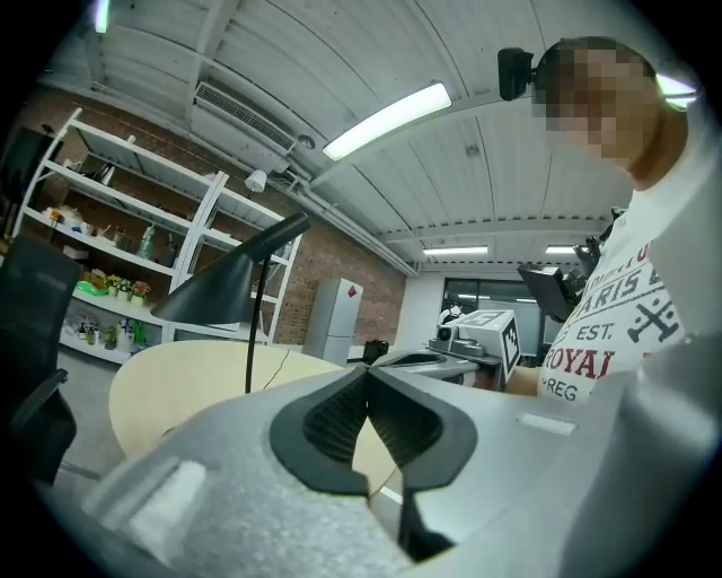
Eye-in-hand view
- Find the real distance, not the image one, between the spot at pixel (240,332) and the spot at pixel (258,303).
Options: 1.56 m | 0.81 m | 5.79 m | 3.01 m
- 1.56 m
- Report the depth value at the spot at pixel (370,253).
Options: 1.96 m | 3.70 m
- 3.70 m
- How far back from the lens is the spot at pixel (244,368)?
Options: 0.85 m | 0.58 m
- 0.58 m
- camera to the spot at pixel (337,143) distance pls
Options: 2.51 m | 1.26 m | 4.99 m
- 1.26 m
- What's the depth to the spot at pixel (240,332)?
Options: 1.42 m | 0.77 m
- 1.42 m
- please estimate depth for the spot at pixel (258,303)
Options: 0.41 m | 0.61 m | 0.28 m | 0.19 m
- 0.28 m
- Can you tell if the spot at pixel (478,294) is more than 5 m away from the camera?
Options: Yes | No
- No
